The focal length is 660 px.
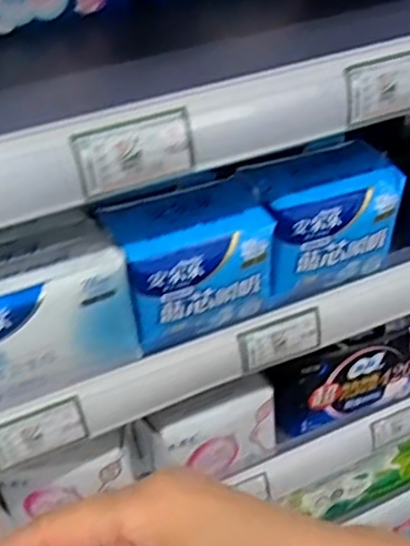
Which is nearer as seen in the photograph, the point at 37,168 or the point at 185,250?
the point at 37,168

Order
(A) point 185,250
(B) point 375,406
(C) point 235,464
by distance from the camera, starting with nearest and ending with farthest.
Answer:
1. (A) point 185,250
2. (C) point 235,464
3. (B) point 375,406

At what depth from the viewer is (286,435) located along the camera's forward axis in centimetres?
61.3

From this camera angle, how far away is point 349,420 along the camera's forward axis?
2.030 feet

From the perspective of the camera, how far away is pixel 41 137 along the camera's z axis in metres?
0.33

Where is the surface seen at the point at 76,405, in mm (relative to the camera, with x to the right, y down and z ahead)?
(-86, 89, 433)

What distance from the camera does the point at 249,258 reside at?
428 millimetres

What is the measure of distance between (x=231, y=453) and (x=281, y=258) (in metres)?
0.19

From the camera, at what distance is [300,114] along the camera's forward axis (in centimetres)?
38.6

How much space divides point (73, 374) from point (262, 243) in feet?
0.49

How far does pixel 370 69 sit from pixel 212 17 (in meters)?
0.17

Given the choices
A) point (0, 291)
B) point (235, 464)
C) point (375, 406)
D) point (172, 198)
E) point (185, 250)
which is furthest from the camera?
point (375, 406)

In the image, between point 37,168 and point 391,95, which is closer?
point 37,168

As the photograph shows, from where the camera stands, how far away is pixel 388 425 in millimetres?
637

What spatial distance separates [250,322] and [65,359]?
13.8 cm

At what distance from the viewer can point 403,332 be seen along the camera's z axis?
1.935 ft

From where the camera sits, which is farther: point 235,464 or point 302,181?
point 235,464

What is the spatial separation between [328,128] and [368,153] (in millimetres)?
104

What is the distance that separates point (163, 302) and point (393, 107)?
0.18m

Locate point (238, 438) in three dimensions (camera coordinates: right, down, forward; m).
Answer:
(0.029, 0.142, 0.554)

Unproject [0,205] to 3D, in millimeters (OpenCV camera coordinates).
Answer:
(-103, -34, 334)

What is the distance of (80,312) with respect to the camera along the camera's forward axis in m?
0.40

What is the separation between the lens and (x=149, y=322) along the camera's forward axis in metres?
0.43
